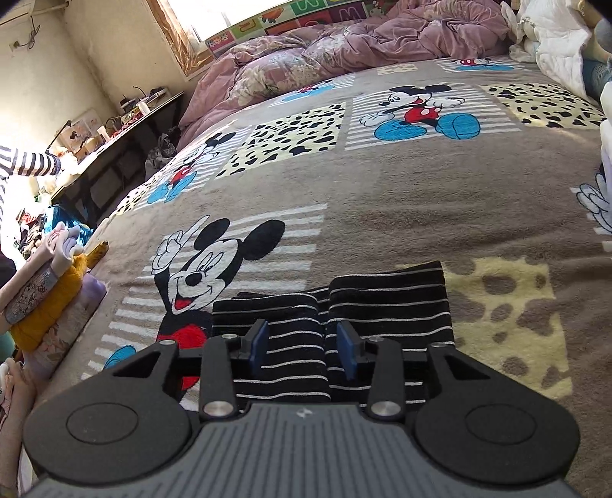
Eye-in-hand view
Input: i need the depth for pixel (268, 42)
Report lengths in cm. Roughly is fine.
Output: 105 centimetres
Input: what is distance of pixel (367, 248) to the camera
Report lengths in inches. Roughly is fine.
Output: 10 inches
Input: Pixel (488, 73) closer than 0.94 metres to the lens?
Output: yes
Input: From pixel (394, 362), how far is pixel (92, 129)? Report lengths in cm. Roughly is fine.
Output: 218 centimetres
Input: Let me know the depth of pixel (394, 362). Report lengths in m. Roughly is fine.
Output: 0.07 metres
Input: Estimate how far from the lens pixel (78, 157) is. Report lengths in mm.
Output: 1255 millimetres
